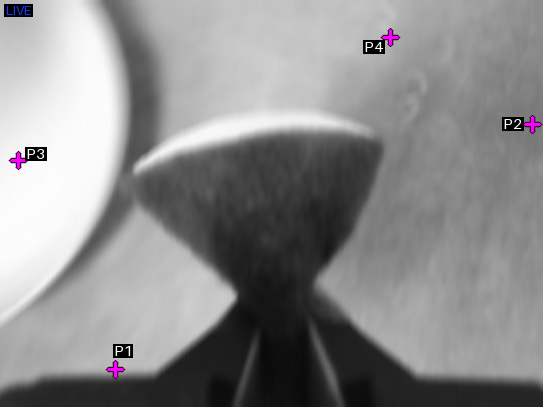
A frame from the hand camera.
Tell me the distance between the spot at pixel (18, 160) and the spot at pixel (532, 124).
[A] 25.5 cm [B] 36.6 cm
[A] 25.5 cm
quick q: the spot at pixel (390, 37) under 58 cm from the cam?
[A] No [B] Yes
[B] Yes
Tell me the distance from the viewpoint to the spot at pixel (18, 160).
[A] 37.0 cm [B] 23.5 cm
[B] 23.5 cm
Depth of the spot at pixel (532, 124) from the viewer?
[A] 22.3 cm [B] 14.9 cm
[A] 22.3 cm
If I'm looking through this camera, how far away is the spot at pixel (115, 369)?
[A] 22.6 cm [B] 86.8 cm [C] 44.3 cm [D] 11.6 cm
[A] 22.6 cm
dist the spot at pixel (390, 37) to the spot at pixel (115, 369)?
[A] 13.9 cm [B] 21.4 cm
[B] 21.4 cm
